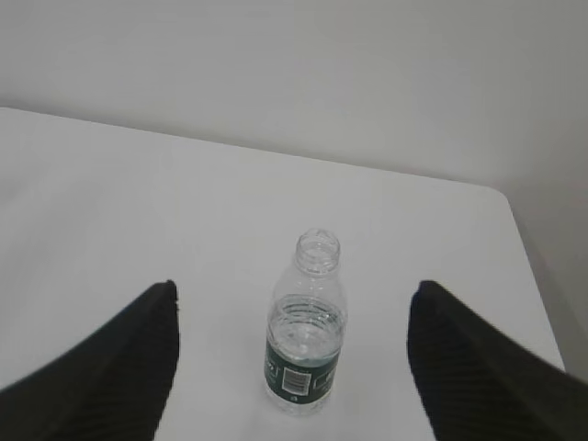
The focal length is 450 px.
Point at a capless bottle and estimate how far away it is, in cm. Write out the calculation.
Position in the image: (305, 335)
Opposite edges: (269, 312), (346, 321)
Size in pixels = sqrt((346 - 269)**2 + (321 - 312)**2) = 78 px
True size ~ 5.7 cm
Distance = focal length * true size / size in pixels = 450 * 5.7 / 78 = 32.9 cm
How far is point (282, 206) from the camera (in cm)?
60.6
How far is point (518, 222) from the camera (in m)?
0.726
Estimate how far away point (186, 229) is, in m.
0.555
